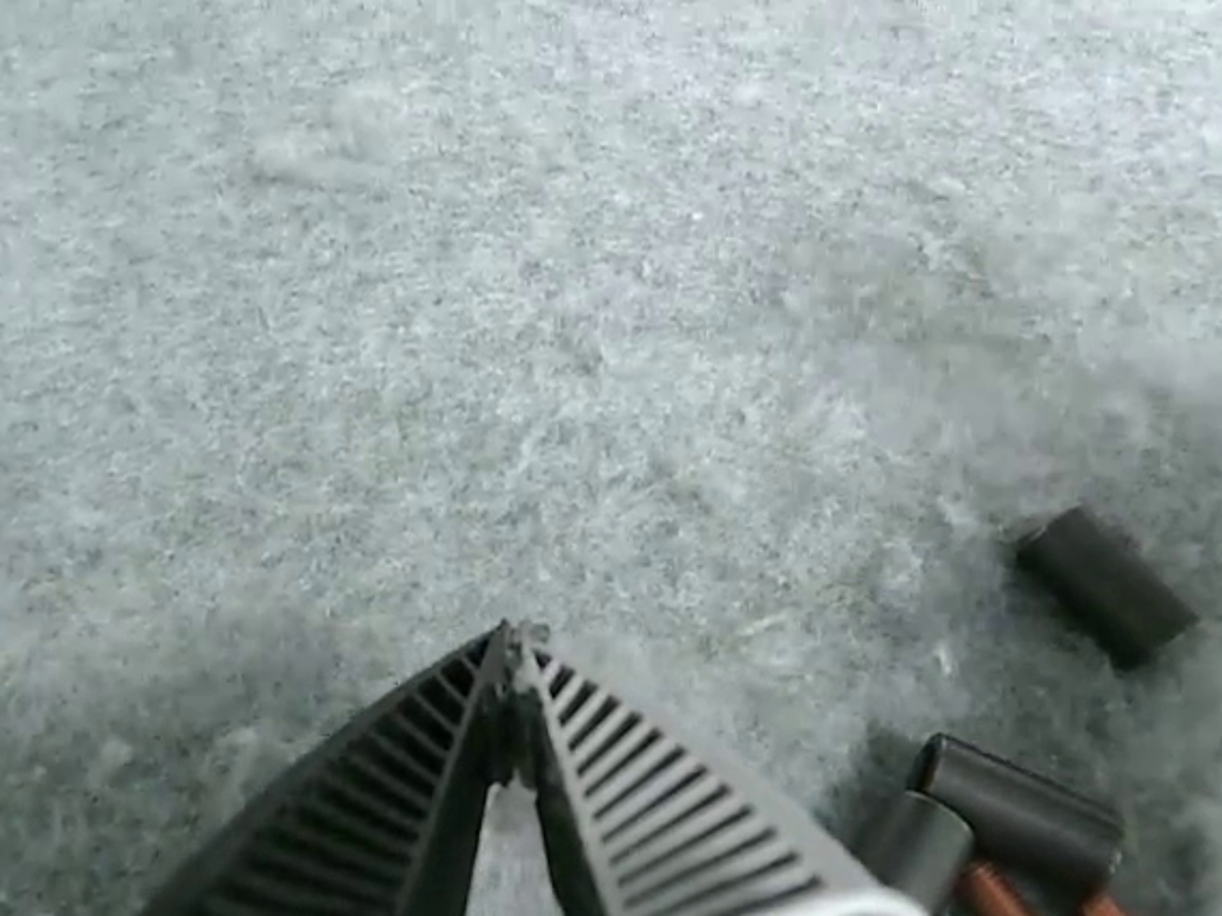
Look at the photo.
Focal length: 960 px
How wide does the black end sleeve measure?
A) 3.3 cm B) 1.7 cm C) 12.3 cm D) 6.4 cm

B

